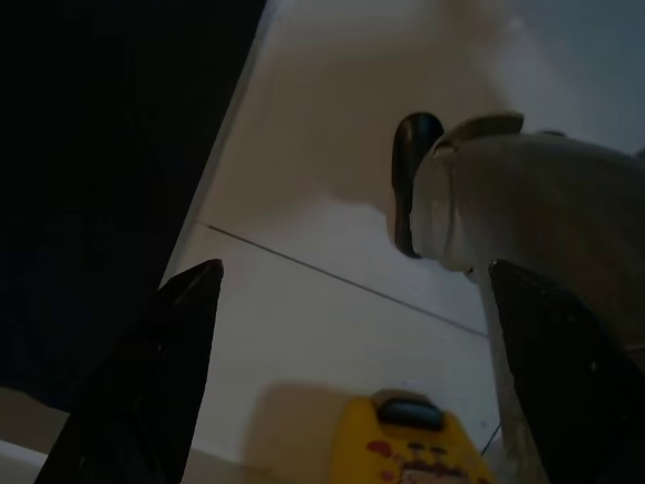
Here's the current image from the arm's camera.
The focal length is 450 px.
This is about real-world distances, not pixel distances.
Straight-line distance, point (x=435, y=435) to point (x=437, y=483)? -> roughly 10 centimeters
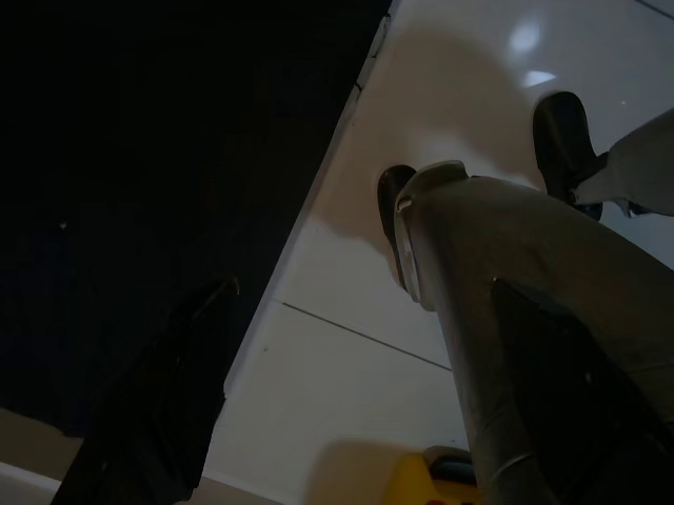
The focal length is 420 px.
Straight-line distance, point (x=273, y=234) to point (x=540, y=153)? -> roughly 38 centimeters
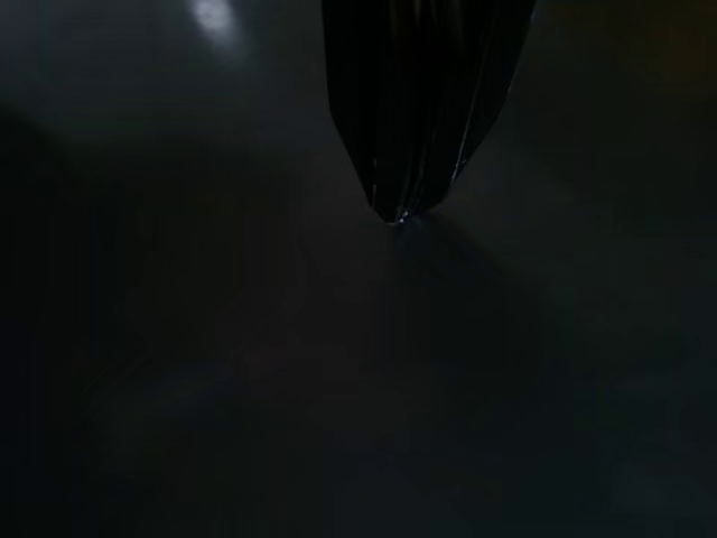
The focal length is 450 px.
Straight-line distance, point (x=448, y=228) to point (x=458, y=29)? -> roughly 5 centimeters
